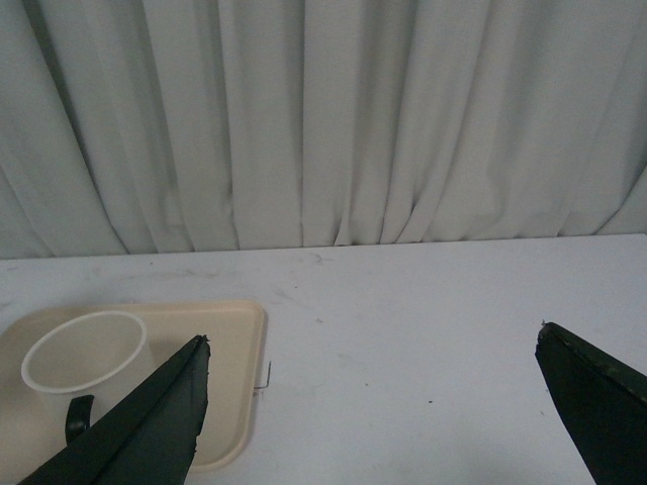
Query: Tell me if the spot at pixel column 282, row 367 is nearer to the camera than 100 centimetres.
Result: Yes
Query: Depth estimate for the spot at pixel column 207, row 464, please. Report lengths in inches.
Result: 13.2 inches
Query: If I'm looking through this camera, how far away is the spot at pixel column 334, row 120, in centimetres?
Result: 50.5 centimetres
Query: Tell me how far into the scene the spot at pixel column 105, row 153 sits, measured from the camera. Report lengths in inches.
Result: 20.8 inches
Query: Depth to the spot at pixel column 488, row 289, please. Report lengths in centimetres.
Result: 54.8 centimetres
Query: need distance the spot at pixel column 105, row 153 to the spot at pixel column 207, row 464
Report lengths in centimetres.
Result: 40.9 centimetres
